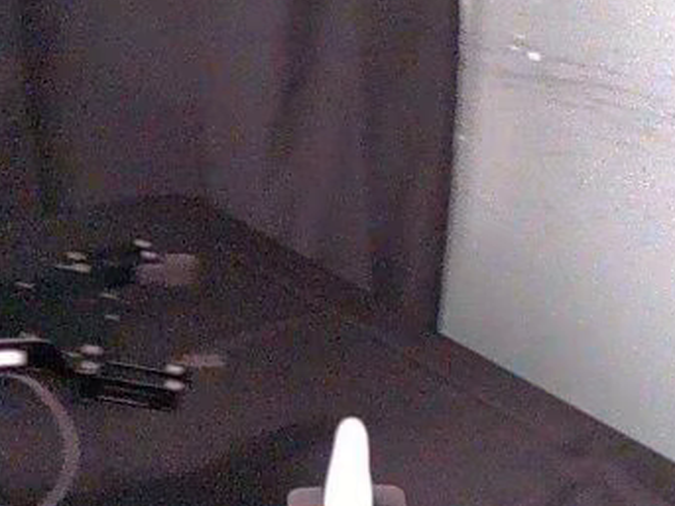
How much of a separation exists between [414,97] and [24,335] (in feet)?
2.09

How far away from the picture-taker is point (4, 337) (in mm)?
374

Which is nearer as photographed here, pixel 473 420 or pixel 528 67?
pixel 473 420

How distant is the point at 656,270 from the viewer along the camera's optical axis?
32.00 inches

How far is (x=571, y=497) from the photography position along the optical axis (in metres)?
0.47

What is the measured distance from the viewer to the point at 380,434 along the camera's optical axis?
0.51 m

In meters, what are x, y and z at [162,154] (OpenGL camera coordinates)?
(-0.206, 0.116, -0.897)

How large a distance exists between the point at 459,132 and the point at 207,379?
0.53 meters

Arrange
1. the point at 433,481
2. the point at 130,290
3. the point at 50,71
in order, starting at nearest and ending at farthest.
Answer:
1. the point at 433,481
2. the point at 130,290
3. the point at 50,71

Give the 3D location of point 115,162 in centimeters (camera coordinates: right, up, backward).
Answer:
(-25.5, 10.4, -87.2)

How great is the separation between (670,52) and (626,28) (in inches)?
1.98

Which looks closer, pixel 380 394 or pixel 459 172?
pixel 380 394

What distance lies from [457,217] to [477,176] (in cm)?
6.7

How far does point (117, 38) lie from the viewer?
0.81 metres

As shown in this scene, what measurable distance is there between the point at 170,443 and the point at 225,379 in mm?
81

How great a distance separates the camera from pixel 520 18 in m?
0.86

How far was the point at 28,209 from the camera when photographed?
836 mm

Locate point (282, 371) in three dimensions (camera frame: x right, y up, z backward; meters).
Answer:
(-0.041, -0.087, -0.578)

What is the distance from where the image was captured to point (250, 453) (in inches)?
19.34

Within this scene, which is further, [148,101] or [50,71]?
[148,101]

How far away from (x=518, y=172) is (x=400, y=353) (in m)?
0.39

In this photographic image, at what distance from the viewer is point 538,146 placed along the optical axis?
2.901 feet

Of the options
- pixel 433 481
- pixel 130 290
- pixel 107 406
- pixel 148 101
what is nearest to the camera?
pixel 433 481
